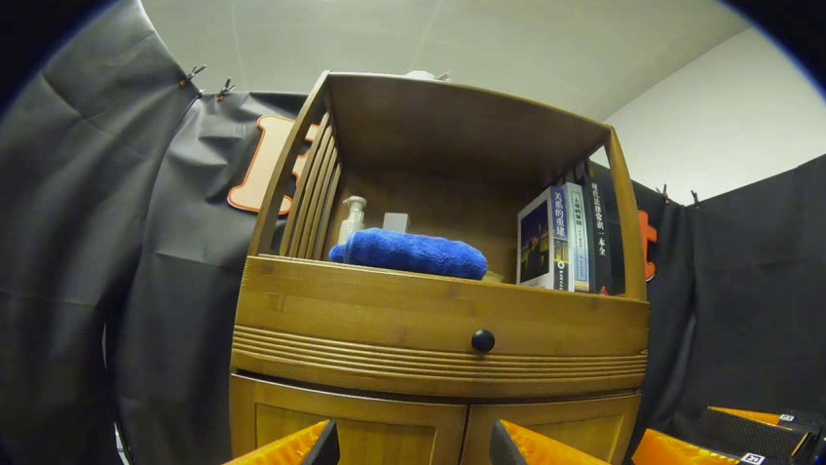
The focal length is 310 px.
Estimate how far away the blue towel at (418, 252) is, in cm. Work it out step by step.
Real span ≈ 16.9 cm
Opposite edges: (346, 244), (486, 261)
Span in the image = √((486 − 346)² + (261 − 244)²) = 141 px
Depth = focal length × real span ÷ span in the image = 310 × 16.9 ÷ 141 = 37.2 cm
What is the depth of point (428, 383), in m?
0.304
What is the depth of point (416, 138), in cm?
62.6
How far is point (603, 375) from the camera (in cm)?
32.0
